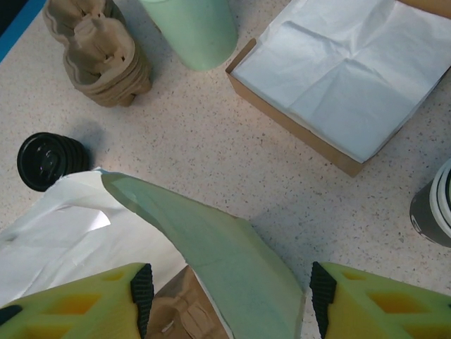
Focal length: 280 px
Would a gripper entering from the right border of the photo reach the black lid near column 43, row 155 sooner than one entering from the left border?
no
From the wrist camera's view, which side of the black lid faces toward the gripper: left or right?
right
